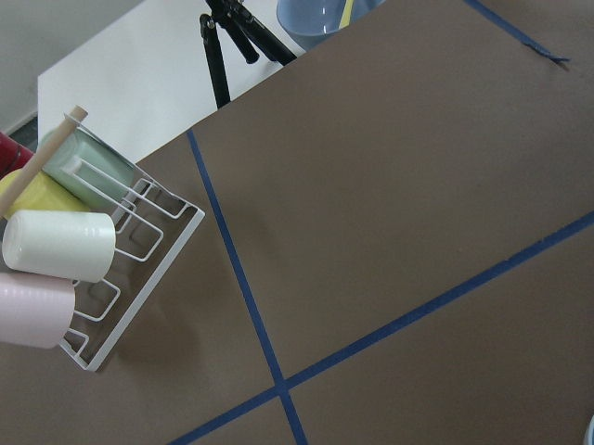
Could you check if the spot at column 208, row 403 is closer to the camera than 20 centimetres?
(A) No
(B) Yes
(A) No
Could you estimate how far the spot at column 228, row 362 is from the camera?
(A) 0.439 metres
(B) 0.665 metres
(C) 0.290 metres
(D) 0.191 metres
(A) 0.439 metres
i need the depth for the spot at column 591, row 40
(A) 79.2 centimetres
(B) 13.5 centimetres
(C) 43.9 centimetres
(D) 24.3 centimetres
(C) 43.9 centimetres
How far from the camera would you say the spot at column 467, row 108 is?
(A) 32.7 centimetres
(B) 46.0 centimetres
(B) 46.0 centimetres
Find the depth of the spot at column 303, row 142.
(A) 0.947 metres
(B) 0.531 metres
(B) 0.531 metres
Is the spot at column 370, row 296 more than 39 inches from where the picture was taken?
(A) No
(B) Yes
(A) No
